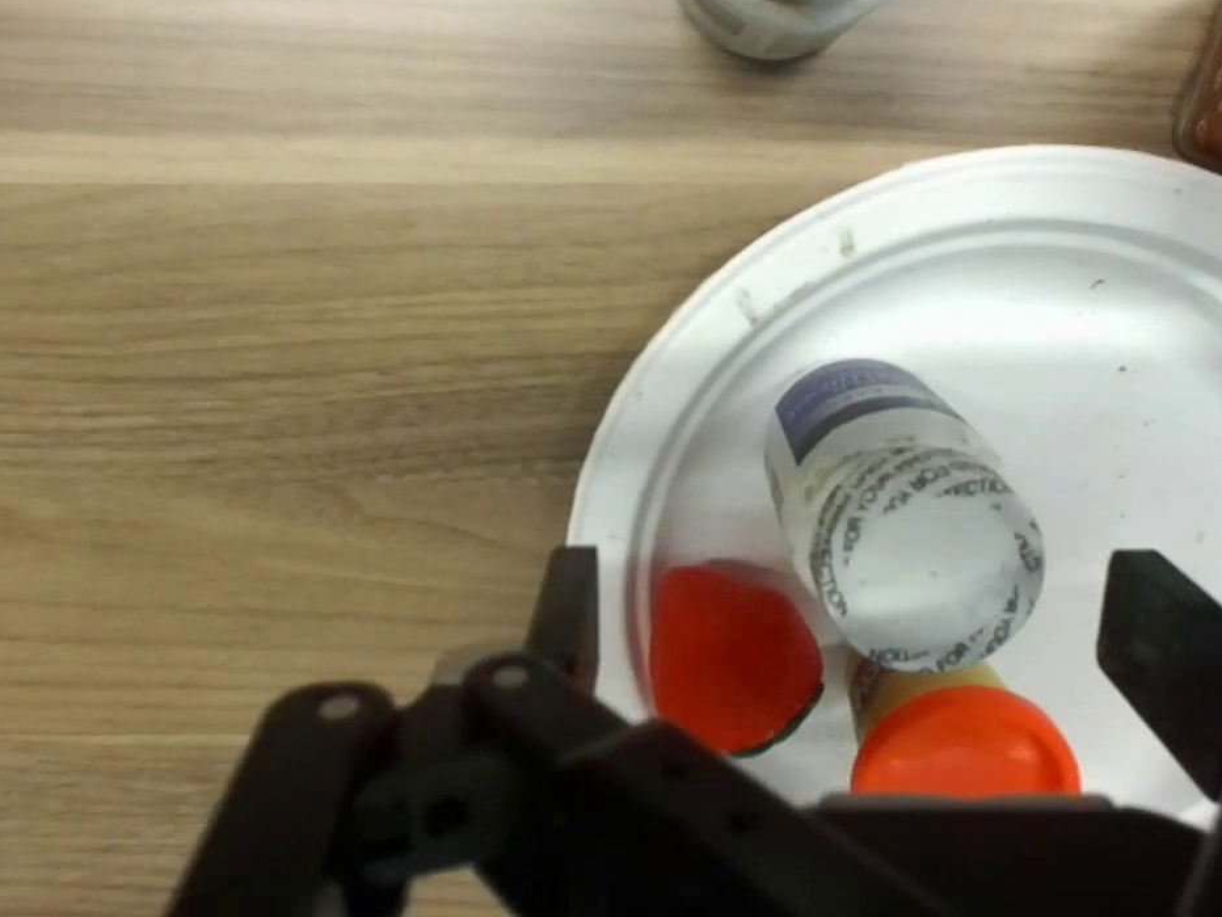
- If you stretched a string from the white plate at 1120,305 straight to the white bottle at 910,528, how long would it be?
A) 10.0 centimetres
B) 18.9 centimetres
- A) 10.0 centimetres
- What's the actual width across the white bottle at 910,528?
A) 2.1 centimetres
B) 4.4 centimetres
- B) 4.4 centimetres
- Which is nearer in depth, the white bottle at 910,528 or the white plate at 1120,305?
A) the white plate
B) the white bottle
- B) the white bottle
